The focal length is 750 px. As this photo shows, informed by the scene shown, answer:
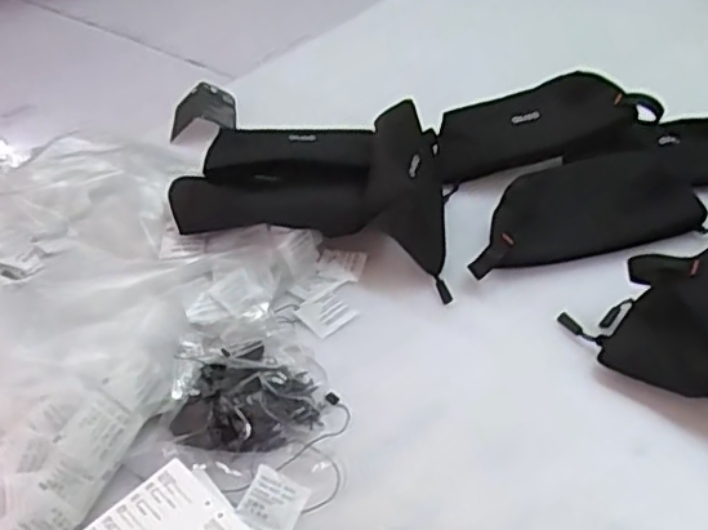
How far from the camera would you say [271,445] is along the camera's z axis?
1.755 feet

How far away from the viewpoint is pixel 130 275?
1.998 ft

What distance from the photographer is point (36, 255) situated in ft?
2.256

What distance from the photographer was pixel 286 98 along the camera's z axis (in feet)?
3.446

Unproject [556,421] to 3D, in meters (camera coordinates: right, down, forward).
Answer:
(0.142, 0.109, 0.527)

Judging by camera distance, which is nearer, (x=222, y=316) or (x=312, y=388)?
(x=312, y=388)

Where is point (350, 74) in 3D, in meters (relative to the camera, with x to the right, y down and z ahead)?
(-0.006, -0.282, 1.109)

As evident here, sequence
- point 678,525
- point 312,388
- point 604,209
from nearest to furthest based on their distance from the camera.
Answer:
point 678,525, point 312,388, point 604,209

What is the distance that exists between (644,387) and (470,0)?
0.799 m

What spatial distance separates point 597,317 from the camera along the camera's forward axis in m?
0.606

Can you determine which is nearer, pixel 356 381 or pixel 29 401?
pixel 29 401

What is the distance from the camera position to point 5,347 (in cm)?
53.7

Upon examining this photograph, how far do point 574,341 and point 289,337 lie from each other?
0.223 metres

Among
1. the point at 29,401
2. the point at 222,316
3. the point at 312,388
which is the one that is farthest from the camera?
the point at 222,316

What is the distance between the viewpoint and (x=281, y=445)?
1.760 feet

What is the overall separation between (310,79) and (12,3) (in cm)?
76.9

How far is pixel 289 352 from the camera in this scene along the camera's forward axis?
0.563 m

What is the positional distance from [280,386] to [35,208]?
0.344 metres

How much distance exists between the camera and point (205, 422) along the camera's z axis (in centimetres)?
54.2

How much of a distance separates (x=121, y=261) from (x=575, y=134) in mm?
457

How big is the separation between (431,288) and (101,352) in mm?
277

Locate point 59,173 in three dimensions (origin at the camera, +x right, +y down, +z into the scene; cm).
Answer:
(-29.7, -9.3, 75.3)

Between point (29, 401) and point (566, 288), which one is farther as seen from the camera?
point (566, 288)
